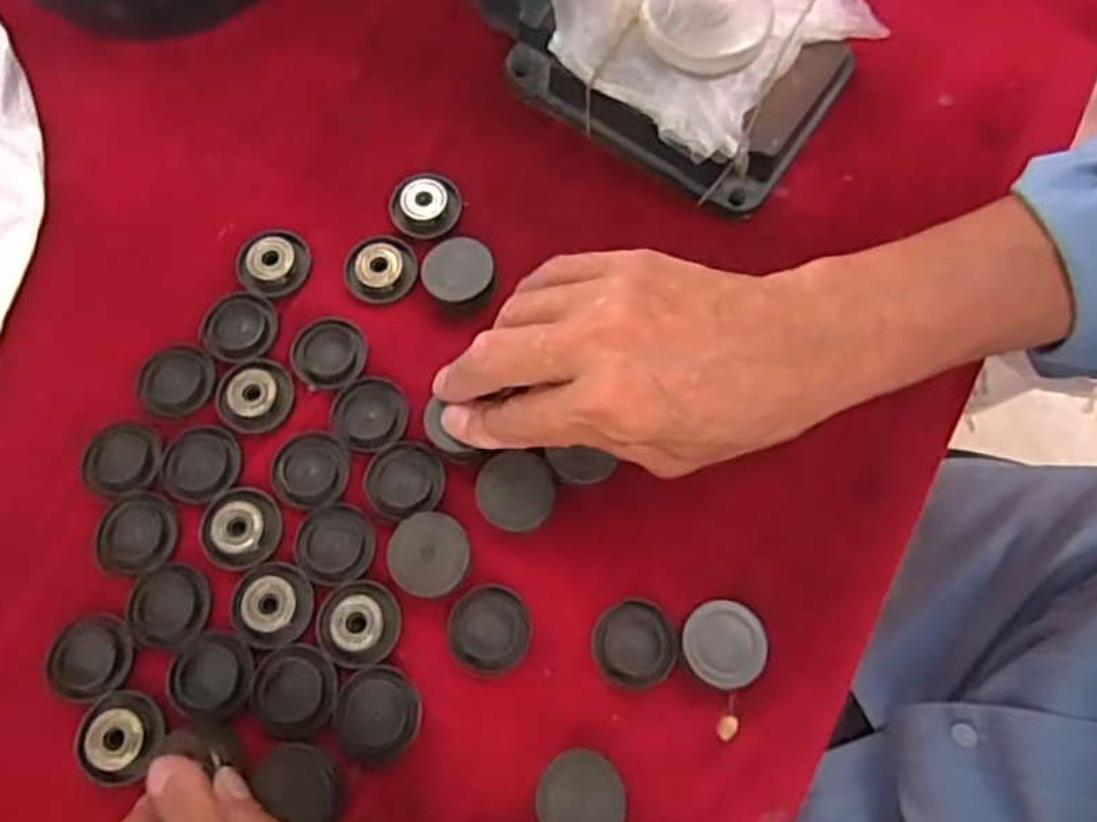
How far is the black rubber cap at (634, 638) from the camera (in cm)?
33.0
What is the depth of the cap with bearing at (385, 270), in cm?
38.4
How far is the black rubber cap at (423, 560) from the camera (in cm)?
33.6
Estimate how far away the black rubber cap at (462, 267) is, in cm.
37.7
